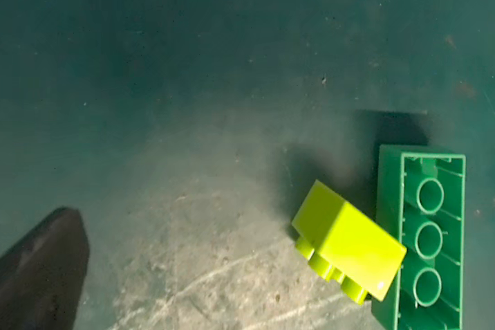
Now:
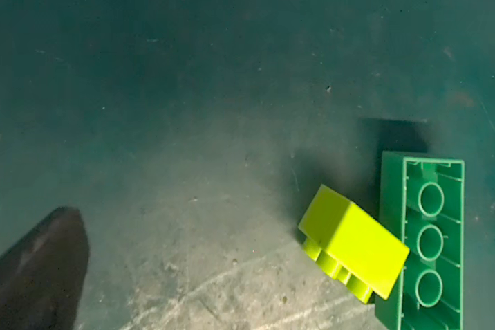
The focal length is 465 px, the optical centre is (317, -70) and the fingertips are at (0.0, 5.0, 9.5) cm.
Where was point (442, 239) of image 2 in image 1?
[442, 236]
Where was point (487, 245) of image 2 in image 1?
[489, 240]
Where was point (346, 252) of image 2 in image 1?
[339, 252]
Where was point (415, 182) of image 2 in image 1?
[413, 178]
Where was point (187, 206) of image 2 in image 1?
[175, 204]
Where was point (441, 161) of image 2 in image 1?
[442, 156]
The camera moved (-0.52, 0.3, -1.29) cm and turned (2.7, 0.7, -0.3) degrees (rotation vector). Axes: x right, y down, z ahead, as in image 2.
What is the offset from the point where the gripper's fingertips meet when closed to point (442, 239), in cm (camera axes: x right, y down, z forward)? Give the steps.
In image 1: (442, 236)
Lens distortion: small
Without the rotation = (442, 236) rotated by (-2.7, -0.7, 0.3) degrees = (438, 268)
Shift in y = 268 - 239 = 29 px
Pixels from centre = 268 - (-70) = 338 px
Depth = (focal length · move down - pixels from centre · move ahead) / shift = (465 · 0.3 - 338 · (-1.29)) / 29 = (139.5 - (-436.02)) / 29 = 575.52 / 29 = 19.8 cm
Right of the camera ≈ 5.4 cm
Down from the camera ≈ 12.3 cm
From the fingertips = (right, down, depth) - fingertips = (5.4, 12.3, 19.8) - (0.0, 5.0, 9.5) = (5.4, 7.3, 10.3) cm
Between the fingers? no
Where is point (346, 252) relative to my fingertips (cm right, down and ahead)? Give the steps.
In image 1: (339, 252)
Lens distortion: small
Without the rotation = (339, 252) rotated by (-2.7, -0.7, 0.3) degrees = (332, 285)
Shift in y = 285 - 252 = 33 px
Pixels from centre = 285 - (-70) = 355 px
Depth = (focal length · move down - pixels from centre · move ahead) / shift = (465 · 0.3 - 355 · (-1.29)) / 33 = (139.5 - (-457.95)) / 33 = 597.45 / 33 = 18.1 cm
Right of the camera ≈ 1.1 cm
Down from the camera ≈ 11.7 cm
From the fingertips = (right, down, depth) - fingertips = (1.1, 11.7, 18.1) - (0.0, 5.0, 9.5) = (1.1, 6.7, 8.6) cm
Between the fingers? no
